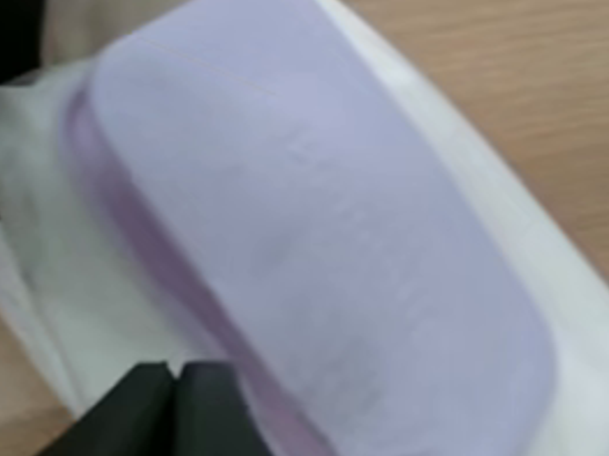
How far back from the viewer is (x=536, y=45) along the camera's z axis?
28.8cm

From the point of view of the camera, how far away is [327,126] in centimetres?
17.8

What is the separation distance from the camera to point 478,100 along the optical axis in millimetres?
281

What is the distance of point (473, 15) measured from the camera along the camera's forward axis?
0.935 ft

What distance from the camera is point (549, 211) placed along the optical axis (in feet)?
0.923

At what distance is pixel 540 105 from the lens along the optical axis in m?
0.286

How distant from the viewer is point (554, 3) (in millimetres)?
292

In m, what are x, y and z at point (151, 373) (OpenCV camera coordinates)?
(-0.019, 0.018, 0.114)

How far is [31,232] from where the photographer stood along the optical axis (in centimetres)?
17.6

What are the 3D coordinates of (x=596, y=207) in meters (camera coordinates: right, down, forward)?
(0.092, -0.007, 0.285)

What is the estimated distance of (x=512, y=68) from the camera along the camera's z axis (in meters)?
0.286

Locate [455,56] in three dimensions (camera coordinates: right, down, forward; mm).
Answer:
(47, -54, 282)

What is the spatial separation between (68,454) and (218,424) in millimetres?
18
